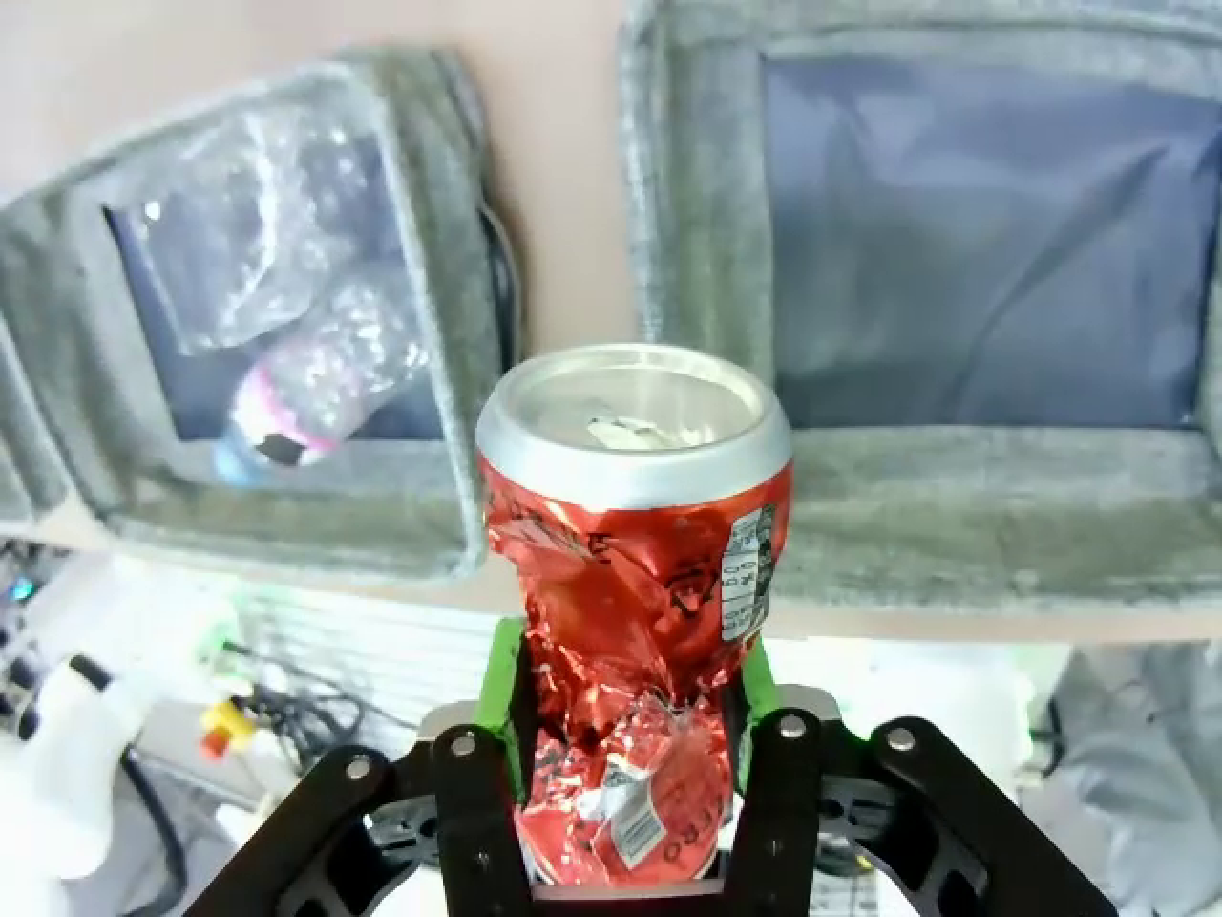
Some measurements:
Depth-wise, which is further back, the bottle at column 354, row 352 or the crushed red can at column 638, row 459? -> the bottle
